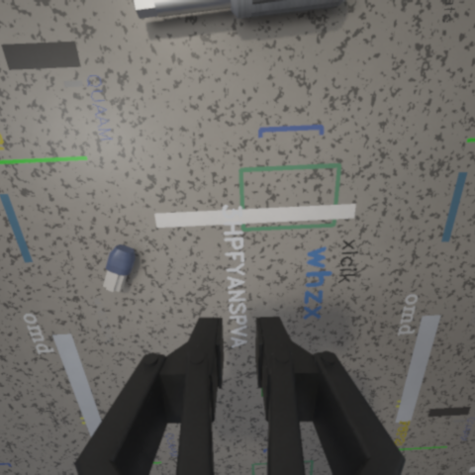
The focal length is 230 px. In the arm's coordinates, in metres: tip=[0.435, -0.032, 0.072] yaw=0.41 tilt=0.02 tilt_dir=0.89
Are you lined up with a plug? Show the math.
Plug: pixel (119, 267)
Going straight down, the gripper lands at: (237, 267)
Gap right in the picture ~ -0.081 m
Gap up in the picture ~ 0.007 m
Picture right, in the arm's axes = (cos(yaw), sin(yaw)) = (cos(0.41), sin(0.41)) = (0.917, 0.399)
Picture up, in the arm's axes = (-sin(yaw), cos(yaw)) = (-0.399, 0.917)
Move = gap right * picture right + gap up * picture up = -0.081 * (0.917, 0.399) + 0.007 * (-0.399, 0.917) = (-0.077, -0.026) m
New position = tip + move = (0.435, -0.032) + (-0.077, -0.026) = (0.358, -0.058) m
Length of the move = sqrt((-0.077)**2 + (-0.026)**2) = 0.081 m
Lined up (within 0.02 m)? 0.081 >= 0.02, so no
